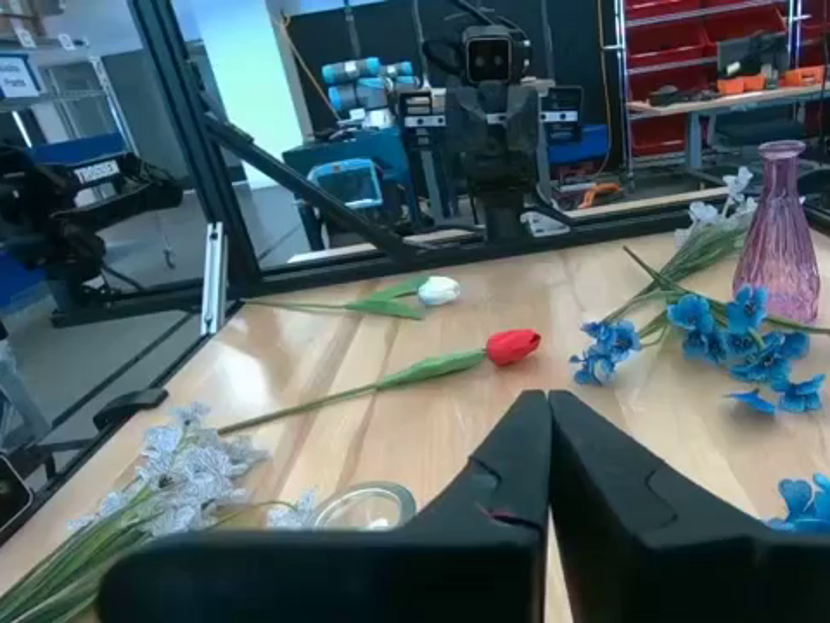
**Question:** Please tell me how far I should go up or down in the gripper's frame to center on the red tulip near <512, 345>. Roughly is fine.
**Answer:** 5in down

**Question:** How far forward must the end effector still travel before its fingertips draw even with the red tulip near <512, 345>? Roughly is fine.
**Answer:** roughly 13in

